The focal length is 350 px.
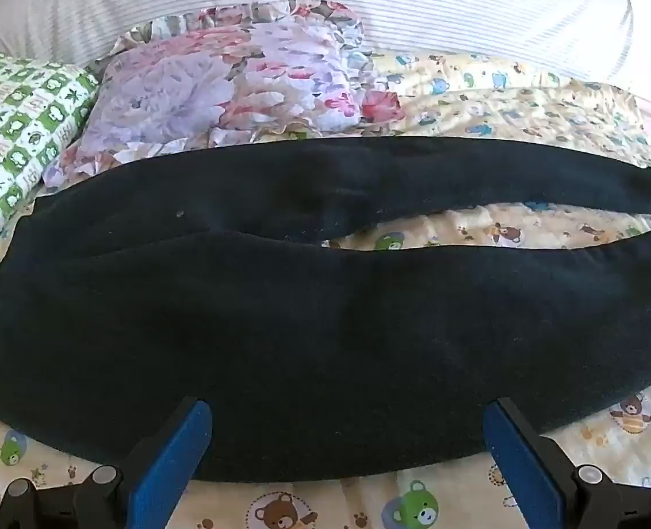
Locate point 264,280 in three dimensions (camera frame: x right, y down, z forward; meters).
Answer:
(-0.038, 0.009, 0.216)

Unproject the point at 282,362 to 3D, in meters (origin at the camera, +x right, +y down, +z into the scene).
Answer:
(-0.023, 0.050, 0.176)

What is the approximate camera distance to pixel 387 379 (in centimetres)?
16.2

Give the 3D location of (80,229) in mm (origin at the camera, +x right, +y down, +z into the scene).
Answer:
(-224, -38, 267)

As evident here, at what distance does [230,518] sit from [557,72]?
0.811 metres

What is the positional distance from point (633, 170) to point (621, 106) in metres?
0.391

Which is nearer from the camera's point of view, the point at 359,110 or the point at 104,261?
the point at 104,261

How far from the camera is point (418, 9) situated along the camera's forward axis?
0.473 meters

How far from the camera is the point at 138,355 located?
0.584 ft

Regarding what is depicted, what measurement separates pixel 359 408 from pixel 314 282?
86 millimetres

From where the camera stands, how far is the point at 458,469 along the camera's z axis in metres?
0.132

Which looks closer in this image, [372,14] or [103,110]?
[103,110]

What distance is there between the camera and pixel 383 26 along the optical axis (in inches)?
19.29

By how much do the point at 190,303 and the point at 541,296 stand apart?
21.2 cm

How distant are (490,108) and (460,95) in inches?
2.19

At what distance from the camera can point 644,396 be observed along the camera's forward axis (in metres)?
0.128

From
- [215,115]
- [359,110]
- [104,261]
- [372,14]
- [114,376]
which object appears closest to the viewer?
[114,376]

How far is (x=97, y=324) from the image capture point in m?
0.193

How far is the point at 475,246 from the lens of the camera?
0.221m

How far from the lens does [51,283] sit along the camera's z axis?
22.4 centimetres

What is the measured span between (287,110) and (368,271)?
0.254m

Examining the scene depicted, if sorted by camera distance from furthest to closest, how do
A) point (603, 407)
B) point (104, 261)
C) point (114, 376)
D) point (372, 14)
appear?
point (372, 14) → point (104, 261) → point (114, 376) → point (603, 407)

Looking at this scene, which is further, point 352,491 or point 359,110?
point 359,110
